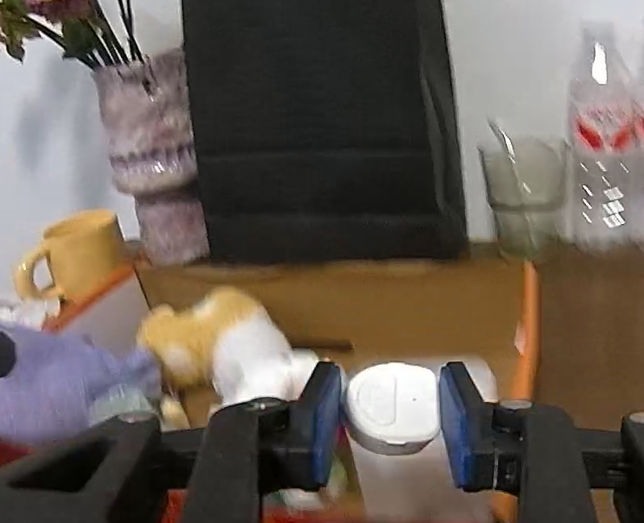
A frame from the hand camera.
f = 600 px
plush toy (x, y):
(x=220, y=341)
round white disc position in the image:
(x=392, y=408)
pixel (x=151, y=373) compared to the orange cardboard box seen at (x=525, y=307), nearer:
the orange cardboard box seen at (x=525, y=307)
